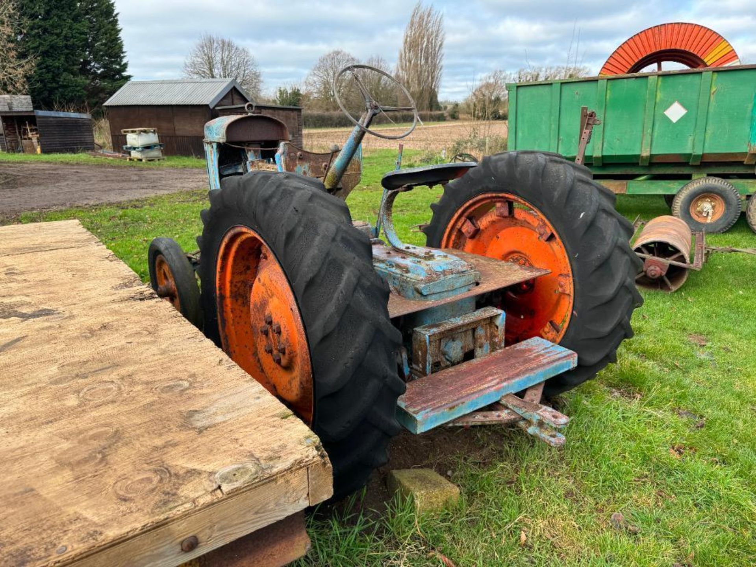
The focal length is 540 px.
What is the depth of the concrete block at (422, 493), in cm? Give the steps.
Endpoints: (389, 490), (459, 490)
Real size: about 27.5 cm
Size in pixels = 459 - 389 = 70 px
Depth = focal length * real size / size in pixels = 540 * 27.5 / 70 = 212.1 cm
